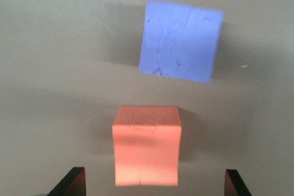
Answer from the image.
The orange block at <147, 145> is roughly 6.0 centimeters across.
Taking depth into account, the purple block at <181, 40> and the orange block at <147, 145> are 9.8 centimeters apart.
